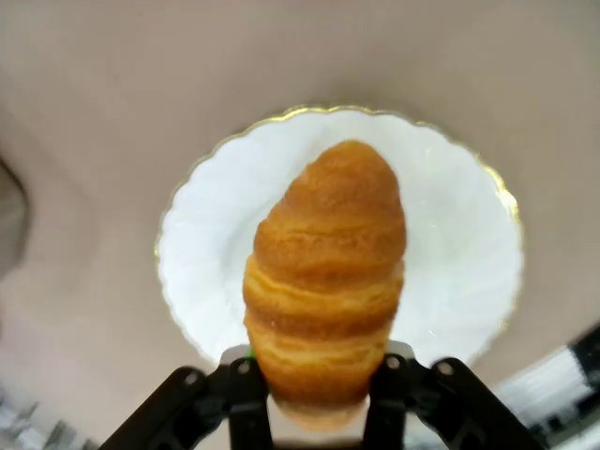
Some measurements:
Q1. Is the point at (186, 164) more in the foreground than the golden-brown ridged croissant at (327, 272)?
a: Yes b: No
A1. b

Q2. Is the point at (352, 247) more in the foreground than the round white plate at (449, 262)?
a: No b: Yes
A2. b

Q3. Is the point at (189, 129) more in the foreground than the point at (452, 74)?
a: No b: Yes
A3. a

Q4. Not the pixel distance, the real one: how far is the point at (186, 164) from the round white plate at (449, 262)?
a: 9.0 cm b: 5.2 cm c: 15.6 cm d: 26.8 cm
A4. c

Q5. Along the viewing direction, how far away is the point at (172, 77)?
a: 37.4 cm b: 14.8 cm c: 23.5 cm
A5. b

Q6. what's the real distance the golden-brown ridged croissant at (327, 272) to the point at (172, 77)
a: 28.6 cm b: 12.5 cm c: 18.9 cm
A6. b

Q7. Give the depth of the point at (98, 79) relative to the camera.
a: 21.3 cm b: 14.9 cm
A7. b

